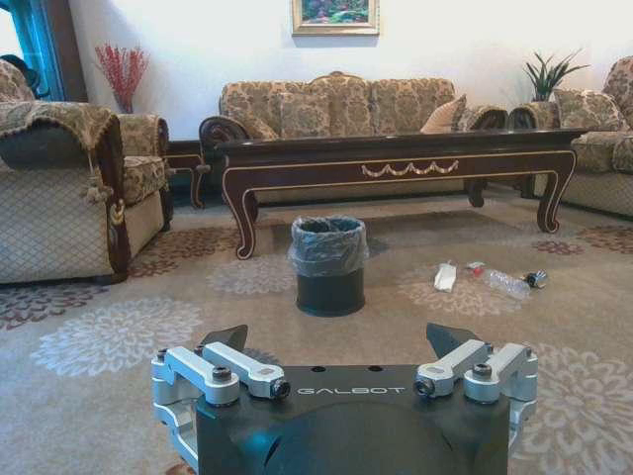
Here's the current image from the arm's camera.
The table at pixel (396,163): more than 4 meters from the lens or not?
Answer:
no
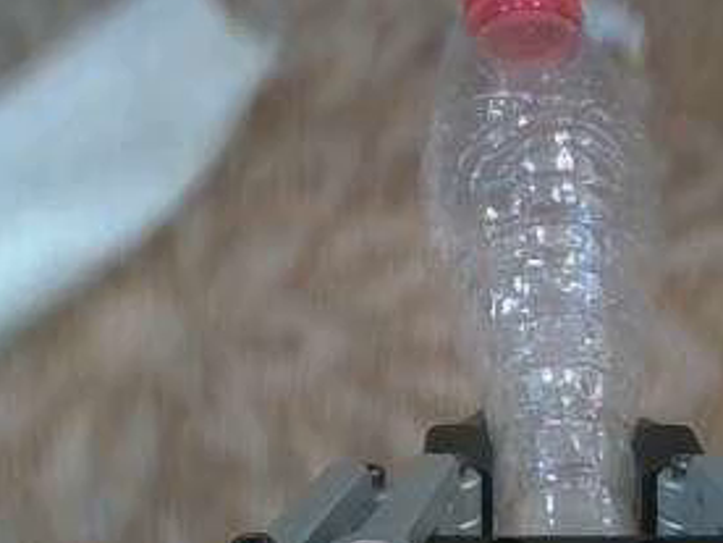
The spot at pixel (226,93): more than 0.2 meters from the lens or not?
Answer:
yes
